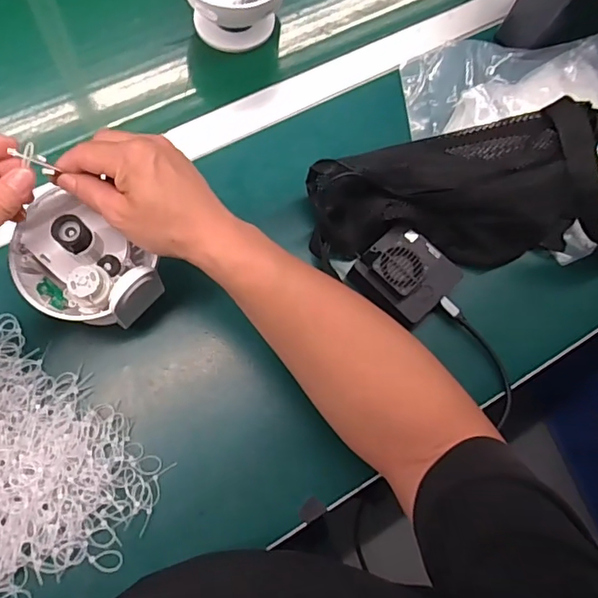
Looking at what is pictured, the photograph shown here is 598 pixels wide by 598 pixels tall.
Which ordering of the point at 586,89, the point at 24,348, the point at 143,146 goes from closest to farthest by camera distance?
1. the point at 143,146
2. the point at 24,348
3. the point at 586,89

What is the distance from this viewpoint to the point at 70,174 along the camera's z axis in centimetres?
35.0

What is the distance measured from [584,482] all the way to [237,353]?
998 millimetres

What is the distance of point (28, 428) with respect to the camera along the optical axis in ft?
1.306

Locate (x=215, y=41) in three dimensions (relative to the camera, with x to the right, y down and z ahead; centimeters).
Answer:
(-9.7, -29.7, 55.5)

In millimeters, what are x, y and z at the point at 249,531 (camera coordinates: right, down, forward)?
(-41, 187, 421)

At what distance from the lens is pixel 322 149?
533 millimetres

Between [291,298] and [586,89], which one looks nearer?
[291,298]

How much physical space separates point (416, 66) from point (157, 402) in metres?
0.444

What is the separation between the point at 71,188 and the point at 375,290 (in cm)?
26.9

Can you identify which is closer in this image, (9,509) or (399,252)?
(9,509)

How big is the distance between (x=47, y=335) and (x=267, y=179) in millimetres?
258

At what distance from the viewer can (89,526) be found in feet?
1.301

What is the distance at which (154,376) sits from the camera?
1.461 ft

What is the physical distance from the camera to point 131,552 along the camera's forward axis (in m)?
0.403

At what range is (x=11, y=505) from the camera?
0.379 m

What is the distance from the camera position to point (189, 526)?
416mm

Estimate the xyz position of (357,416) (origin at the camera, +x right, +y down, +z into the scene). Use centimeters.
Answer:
(4.0, 8.3, 37.2)

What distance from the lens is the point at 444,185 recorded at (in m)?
0.435

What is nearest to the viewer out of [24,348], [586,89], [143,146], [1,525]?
[143,146]

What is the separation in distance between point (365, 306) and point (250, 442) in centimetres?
17.4

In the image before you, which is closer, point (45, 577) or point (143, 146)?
point (143, 146)

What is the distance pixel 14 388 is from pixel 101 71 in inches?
29.87
